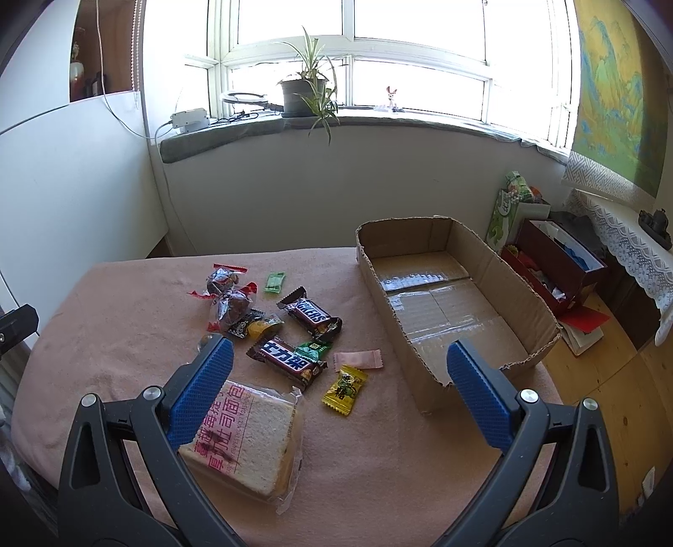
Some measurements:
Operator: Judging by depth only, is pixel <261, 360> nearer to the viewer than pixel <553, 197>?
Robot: Yes.
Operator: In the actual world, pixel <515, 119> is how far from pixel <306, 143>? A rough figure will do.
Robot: 158 cm.
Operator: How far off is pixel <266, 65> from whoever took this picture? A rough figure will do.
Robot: 108 cm.
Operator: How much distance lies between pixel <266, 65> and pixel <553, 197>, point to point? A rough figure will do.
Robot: 156 cm.
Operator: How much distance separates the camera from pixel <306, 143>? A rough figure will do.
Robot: 67 cm.
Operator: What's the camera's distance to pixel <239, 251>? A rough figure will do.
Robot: 85 cm.
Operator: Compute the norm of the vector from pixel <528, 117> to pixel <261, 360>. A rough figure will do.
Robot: 208 cm.
